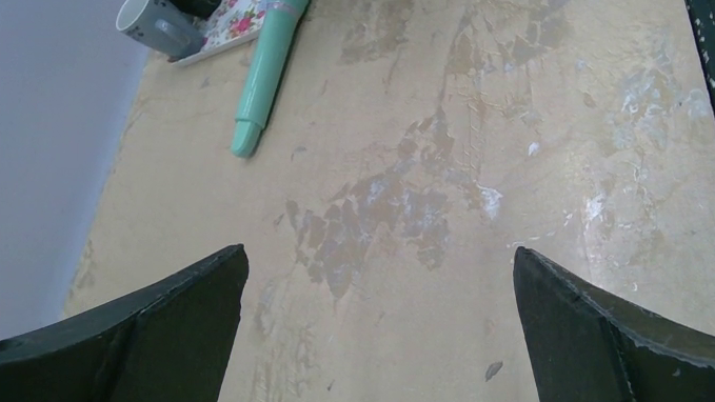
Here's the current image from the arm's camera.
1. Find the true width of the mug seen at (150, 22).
2.4 inches
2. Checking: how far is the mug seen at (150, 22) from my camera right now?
21.7 inches
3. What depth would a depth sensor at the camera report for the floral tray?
23.5 inches
